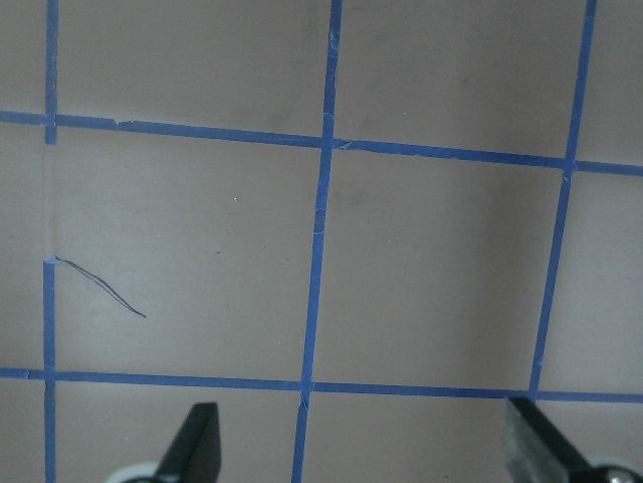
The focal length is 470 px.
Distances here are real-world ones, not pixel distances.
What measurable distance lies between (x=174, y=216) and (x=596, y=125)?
0.412 m

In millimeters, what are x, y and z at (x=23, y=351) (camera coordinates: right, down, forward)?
(-284, 104, 440)

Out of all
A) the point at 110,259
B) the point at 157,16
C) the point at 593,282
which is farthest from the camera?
the point at 593,282

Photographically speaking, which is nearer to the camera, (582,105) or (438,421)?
(582,105)

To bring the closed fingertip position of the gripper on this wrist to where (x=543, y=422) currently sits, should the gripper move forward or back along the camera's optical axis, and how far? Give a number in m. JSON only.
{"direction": "back", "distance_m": 0.034}

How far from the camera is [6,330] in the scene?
1.430 feet

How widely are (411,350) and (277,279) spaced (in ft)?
0.503

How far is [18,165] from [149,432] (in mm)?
279

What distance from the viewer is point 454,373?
1.571 feet

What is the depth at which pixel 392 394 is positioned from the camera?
0.477 m

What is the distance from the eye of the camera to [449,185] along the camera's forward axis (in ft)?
1.470

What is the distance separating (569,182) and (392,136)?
0.182m

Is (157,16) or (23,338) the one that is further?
(23,338)

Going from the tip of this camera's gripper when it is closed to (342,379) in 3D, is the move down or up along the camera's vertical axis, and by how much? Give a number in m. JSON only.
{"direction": "down", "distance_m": 0.081}

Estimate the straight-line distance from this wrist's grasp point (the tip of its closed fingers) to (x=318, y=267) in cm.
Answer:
29.3

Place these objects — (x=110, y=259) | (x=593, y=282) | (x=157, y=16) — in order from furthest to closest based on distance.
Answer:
(x=593, y=282) → (x=110, y=259) → (x=157, y=16)

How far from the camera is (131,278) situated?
17.23 inches

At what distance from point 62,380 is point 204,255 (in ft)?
0.603

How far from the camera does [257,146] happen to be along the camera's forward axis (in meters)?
0.429

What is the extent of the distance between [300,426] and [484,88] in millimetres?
375

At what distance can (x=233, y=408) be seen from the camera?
0.465m

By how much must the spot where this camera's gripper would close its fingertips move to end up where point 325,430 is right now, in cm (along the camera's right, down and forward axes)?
(-1.0, 13.5, 31.7)

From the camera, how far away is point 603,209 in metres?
0.464

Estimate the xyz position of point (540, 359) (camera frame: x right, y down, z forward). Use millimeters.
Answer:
(224, 122, 484)

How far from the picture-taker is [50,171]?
16.43 inches

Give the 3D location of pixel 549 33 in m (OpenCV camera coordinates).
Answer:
(0.210, -0.193, 0.434)
